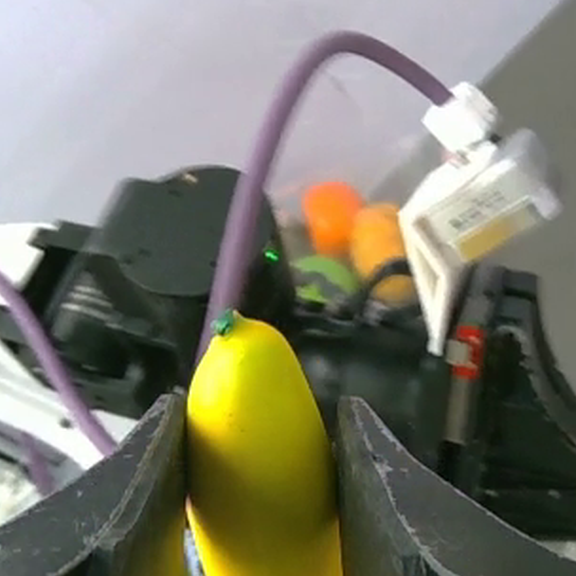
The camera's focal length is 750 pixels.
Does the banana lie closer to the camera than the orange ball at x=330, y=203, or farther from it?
closer

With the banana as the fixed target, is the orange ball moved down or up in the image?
down

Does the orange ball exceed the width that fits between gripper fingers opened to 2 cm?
yes

